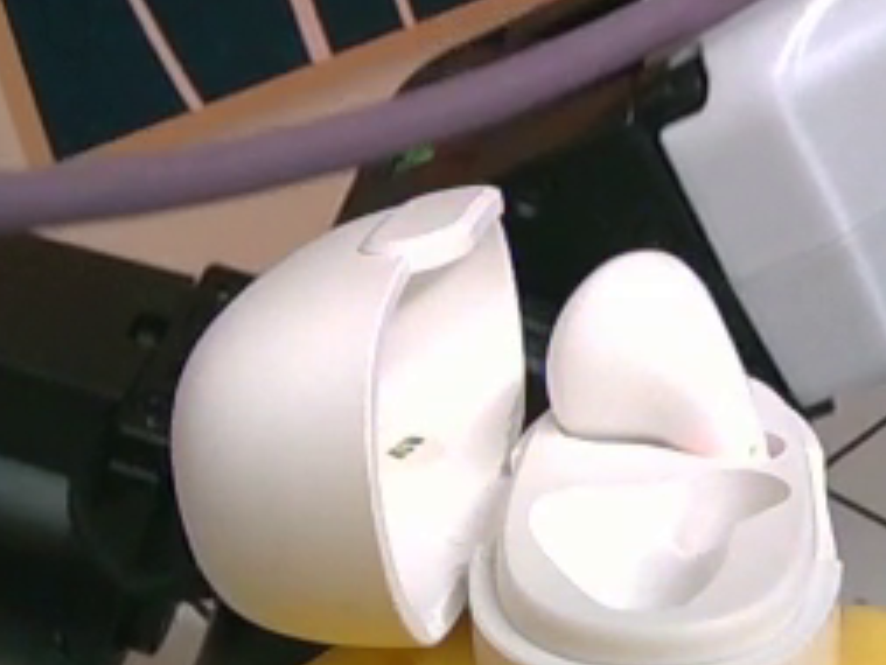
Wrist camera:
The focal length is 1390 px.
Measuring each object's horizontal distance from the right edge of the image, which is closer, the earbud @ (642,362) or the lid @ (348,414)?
the earbud
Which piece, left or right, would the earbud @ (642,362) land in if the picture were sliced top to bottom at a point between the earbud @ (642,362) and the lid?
right
